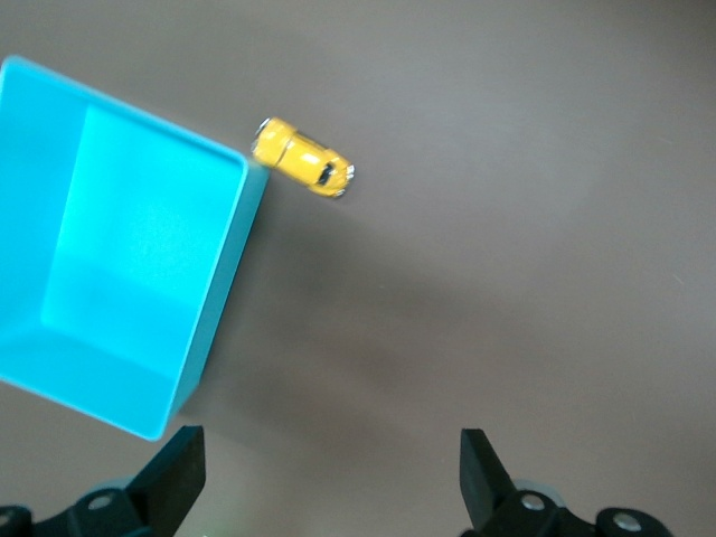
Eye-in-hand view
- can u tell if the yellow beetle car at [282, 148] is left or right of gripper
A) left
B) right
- A) left
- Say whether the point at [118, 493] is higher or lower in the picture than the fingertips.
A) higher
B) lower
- B) lower
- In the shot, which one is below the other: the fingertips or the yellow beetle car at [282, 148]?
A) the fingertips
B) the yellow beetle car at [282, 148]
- A) the fingertips
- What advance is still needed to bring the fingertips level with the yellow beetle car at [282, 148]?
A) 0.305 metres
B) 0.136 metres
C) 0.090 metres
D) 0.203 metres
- A) 0.305 metres
